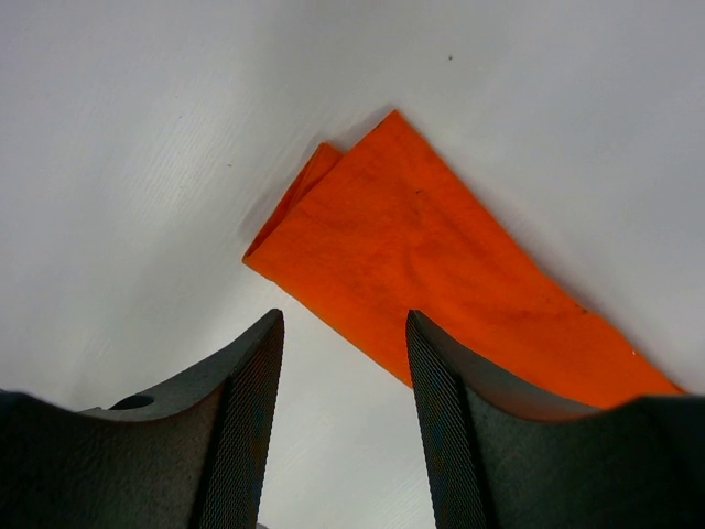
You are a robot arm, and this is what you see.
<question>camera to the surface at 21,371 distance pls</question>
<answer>36.3 cm</answer>
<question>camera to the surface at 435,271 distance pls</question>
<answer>29.5 cm</answer>
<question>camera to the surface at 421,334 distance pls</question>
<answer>12.4 cm</answer>
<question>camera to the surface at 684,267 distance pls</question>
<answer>29.5 cm</answer>
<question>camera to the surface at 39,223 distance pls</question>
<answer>30.5 cm</answer>
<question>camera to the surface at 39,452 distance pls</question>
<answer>3.7 cm</answer>
